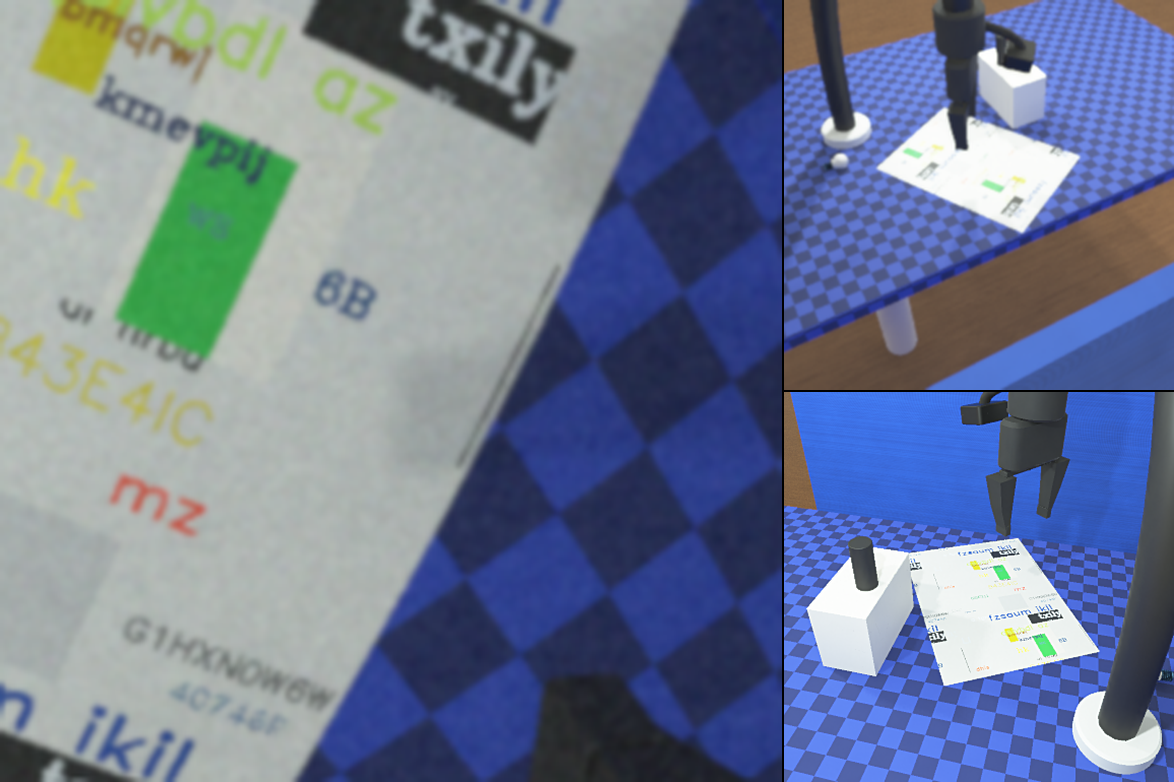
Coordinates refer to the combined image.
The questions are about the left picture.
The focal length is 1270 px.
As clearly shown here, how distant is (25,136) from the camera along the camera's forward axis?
21.8cm

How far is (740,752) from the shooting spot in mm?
287

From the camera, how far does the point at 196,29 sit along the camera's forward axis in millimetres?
219

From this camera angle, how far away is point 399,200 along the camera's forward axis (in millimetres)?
235

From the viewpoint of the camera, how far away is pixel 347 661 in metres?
0.26
